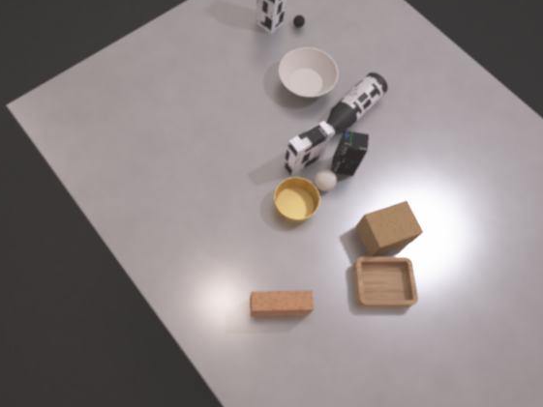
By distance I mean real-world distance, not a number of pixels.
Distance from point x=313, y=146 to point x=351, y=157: 7.7 cm
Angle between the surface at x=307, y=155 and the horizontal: 90 deg
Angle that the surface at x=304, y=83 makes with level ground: 0 deg
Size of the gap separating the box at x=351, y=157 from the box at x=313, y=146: 2.0 cm
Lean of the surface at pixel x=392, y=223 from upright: 90 deg
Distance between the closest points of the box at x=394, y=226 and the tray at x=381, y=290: 0.6 cm
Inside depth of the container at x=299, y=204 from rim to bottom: 3.6 cm
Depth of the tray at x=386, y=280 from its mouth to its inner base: 2.0 cm
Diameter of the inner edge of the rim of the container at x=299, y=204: 8.5 cm
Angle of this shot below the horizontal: 68 deg
